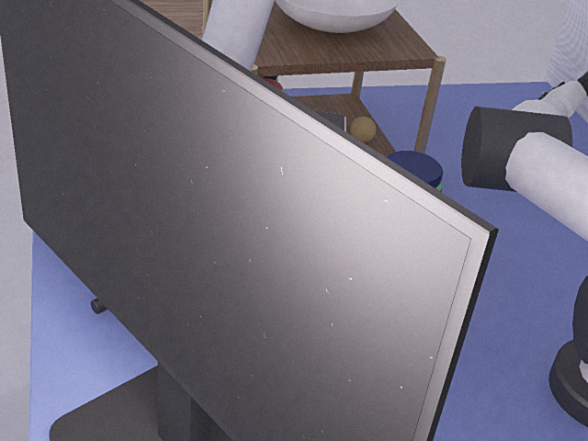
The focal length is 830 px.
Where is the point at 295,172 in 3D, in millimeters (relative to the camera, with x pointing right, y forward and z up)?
(1, 509, 30)

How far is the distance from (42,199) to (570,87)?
27.15 inches

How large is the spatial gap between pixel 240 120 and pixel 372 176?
117 mm

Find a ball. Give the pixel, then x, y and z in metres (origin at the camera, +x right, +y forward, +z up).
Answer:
(363, 129), at (0.112, 1.332, 0.147)

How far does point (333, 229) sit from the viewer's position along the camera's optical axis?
500mm

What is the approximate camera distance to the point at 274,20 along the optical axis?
1.220 m

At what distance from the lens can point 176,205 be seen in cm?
63.8

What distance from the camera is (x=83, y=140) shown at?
0.726 m

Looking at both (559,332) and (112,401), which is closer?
(112,401)

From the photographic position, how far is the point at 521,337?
1049 millimetres

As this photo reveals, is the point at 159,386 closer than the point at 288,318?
No

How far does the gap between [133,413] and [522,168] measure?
0.515 metres

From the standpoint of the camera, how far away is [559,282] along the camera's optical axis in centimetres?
114.5

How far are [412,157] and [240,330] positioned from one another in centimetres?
51.8

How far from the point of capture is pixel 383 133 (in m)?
1.392

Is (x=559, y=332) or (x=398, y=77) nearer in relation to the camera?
(x=559, y=332)

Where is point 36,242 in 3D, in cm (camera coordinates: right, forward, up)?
(-34.5, 110.6, -2.9)

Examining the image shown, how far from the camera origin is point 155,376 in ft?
3.041
